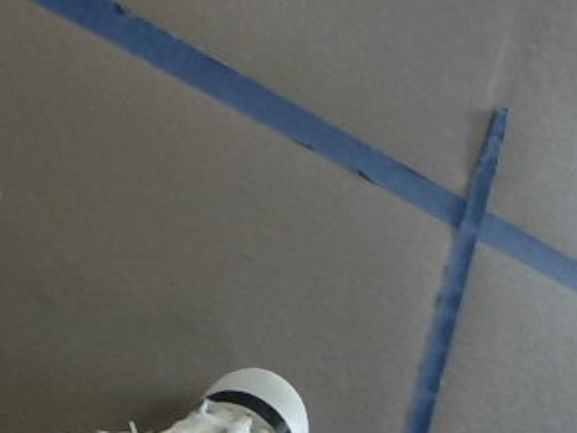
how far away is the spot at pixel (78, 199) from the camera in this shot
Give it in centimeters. Around 20.0 cm.
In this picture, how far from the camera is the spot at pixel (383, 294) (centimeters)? Around 25.8 cm.
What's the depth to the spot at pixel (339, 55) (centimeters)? Around 25.0 cm.
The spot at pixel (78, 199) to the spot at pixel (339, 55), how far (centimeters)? Around 9.3 cm.
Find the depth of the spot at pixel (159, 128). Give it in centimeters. Around 21.3 cm.
